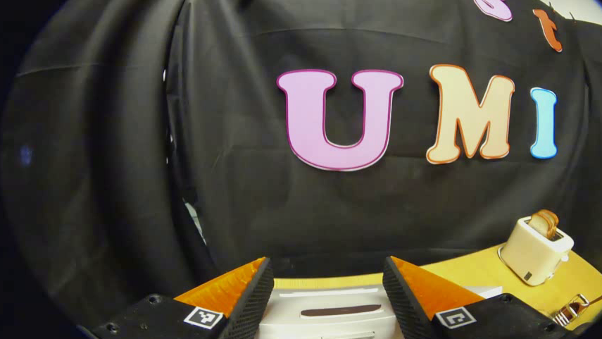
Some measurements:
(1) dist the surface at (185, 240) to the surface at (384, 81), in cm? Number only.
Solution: 68.8
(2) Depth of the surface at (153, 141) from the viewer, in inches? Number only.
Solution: 17.0
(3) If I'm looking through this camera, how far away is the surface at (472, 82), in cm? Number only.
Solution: 42.6
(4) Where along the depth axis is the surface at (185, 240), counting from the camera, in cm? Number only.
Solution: 52.9
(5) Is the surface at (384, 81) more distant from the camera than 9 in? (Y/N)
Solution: Y.
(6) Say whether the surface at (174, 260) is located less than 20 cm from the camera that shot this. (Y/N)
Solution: N.
